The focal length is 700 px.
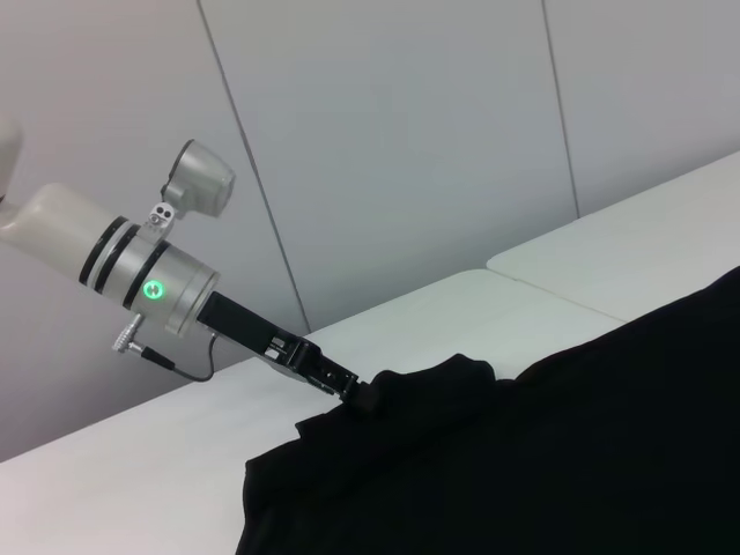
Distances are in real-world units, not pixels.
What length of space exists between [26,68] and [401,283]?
1.603 feet

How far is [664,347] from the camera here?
1.814ft

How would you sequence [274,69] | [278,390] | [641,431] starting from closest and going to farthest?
[641,431]
[278,390]
[274,69]

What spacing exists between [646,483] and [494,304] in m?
0.32

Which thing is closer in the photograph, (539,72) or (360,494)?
(360,494)

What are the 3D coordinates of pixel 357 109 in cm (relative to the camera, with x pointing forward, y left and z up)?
(83.1, 2.2, 20.2)

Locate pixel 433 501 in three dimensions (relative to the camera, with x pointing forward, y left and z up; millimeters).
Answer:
(455, -36, -144)

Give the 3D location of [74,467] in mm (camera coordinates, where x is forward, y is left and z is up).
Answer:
(656, 280, -175)

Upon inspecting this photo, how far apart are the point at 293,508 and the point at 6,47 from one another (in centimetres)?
56.0

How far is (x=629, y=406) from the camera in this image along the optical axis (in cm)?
49.3

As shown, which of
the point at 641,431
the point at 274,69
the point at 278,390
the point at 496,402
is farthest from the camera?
the point at 274,69

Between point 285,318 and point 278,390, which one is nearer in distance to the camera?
point 278,390

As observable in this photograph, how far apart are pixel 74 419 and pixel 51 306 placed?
0.457ft

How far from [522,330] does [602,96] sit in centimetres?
40.6

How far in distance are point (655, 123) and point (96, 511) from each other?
0.80 meters

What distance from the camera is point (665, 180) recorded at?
0.96 m

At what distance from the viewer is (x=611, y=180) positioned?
944mm

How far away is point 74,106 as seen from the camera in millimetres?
754

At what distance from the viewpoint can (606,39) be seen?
2.893ft

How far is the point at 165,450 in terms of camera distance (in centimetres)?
63.6

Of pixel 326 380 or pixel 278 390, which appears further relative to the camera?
pixel 278 390

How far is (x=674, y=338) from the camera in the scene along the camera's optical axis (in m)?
0.56

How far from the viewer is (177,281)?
0.48 metres
